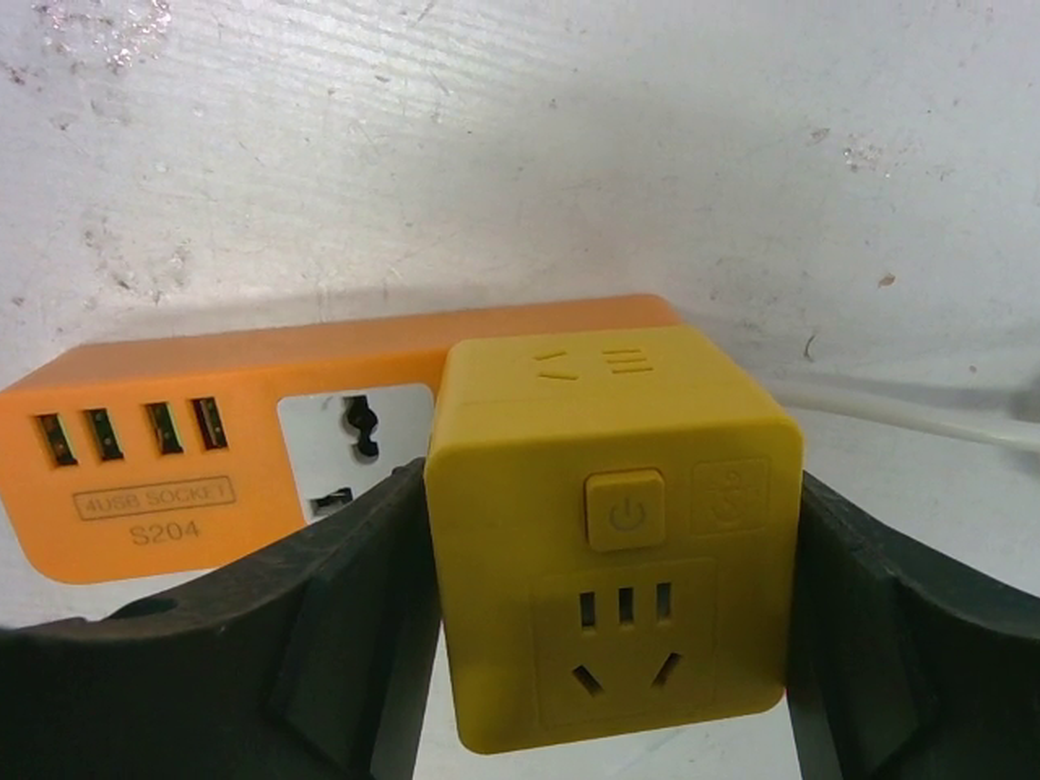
(1) If the two were slid sideways, each keeping its distance from the camera, until they overlapped in the picture, which of the orange power strip or the yellow cube plug would be on top?
Solution: the yellow cube plug
(2) From the camera's viewpoint, would 'go right of the orange power strip' be a good hint for finding the yellow cube plug?
Solution: yes
(3) To move the orange power strip closer to the middle of the picture, which way would it have to go, right or left?
Solution: right
(4) Would the orange power strip lead if the yellow cube plug and the orange power strip got reeled in toward the camera together?
Solution: no
